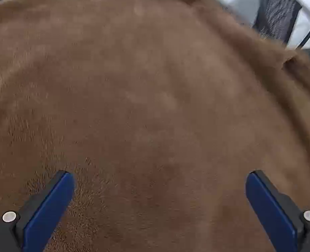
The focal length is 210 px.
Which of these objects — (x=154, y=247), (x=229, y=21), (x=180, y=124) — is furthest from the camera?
(x=229, y=21)

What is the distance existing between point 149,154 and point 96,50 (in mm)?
144

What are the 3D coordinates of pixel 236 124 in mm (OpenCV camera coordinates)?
(84, 0, 203)

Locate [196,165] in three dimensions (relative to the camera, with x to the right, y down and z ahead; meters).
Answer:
(0.035, 0.033, 0.171)

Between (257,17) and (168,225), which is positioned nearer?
(168,225)

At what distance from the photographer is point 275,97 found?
0.791 feet

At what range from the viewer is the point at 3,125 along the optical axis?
150mm

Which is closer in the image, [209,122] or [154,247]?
[154,247]

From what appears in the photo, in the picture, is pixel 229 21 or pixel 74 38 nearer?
pixel 74 38

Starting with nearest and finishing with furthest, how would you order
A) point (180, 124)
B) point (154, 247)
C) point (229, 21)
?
point (154, 247) < point (180, 124) < point (229, 21)

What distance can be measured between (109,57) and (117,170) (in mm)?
136

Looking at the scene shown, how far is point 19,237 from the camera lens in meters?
0.053

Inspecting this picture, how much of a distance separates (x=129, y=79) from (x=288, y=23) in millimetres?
854

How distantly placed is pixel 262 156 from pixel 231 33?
200mm

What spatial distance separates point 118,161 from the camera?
0.517 feet

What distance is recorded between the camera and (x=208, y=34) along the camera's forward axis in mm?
288

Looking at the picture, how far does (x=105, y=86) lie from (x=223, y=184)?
14.5 centimetres

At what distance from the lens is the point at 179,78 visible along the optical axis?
0.738 feet

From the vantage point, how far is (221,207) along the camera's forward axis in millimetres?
157

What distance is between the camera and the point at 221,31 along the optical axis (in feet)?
0.955

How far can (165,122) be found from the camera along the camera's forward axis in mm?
187

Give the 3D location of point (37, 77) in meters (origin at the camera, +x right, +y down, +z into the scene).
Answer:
(-0.123, -0.049, 0.186)
